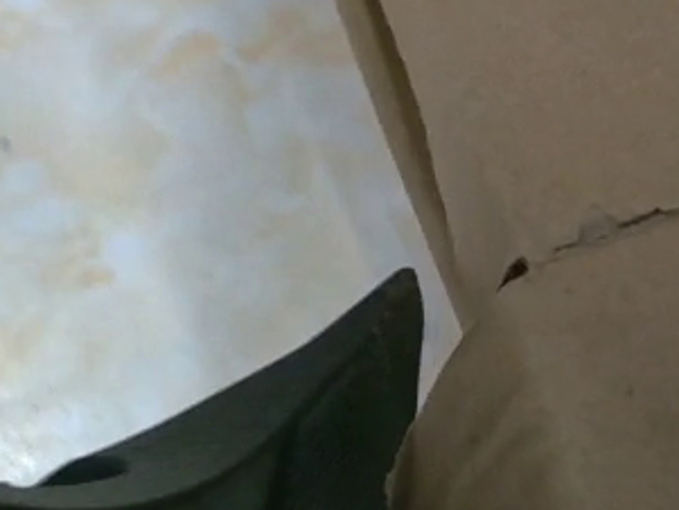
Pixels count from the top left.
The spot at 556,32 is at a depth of 11 cm.
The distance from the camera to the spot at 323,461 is 10 cm.
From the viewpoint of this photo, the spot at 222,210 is 20 cm away.
